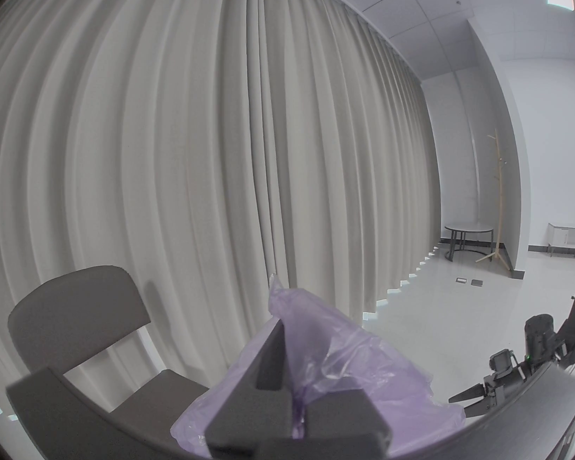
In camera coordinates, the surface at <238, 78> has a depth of 57.4 centimeters.
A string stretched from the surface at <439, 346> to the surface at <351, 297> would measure 65.9 centimeters.
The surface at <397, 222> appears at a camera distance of 137.9 centimeters.
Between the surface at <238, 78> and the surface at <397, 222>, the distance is 148.9 centimeters.
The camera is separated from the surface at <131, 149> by 45.7 centimeters.
